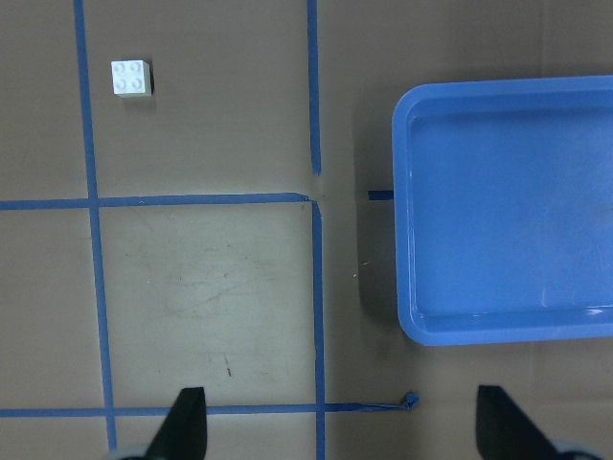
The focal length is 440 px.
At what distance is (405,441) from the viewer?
0.510 meters

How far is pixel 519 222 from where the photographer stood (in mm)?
477

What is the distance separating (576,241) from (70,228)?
1.806 feet

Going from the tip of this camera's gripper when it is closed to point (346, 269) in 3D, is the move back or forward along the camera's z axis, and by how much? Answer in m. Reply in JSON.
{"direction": "forward", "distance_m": 0.326}

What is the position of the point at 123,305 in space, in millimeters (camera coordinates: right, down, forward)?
(-209, 85, 494)

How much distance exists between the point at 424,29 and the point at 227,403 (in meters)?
0.461

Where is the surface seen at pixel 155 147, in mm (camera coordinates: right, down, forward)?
(-166, -88, 474)

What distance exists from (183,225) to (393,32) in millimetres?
301

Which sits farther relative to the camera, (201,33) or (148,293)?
(148,293)

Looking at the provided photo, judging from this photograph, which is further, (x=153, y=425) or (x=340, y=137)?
(x=153, y=425)

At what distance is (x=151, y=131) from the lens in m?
0.472

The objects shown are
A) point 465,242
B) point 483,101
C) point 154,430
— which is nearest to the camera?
point 483,101

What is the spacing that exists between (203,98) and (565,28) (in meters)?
0.383

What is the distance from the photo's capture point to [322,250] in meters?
0.485

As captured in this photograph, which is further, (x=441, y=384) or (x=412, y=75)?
(x=441, y=384)

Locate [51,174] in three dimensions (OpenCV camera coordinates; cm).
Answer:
(-28.0, -5.9, 47.7)

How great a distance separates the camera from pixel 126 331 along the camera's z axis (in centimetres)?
49.7

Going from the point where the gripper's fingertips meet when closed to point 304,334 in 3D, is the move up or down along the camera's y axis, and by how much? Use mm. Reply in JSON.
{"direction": "down", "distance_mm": 60}

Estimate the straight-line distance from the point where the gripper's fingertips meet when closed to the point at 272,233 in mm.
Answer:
332

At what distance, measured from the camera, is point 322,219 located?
18.92 inches

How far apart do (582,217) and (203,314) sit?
1.401 feet

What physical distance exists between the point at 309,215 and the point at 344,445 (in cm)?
26.9

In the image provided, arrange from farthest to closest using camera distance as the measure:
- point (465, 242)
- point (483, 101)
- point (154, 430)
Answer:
point (154, 430)
point (465, 242)
point (483, 101)

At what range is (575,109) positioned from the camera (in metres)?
0.463

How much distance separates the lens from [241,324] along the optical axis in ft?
1.625

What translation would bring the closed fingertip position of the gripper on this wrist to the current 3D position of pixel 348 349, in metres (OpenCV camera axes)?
(0.030, 0.076, 0.337)

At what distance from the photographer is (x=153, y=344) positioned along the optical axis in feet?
1.636
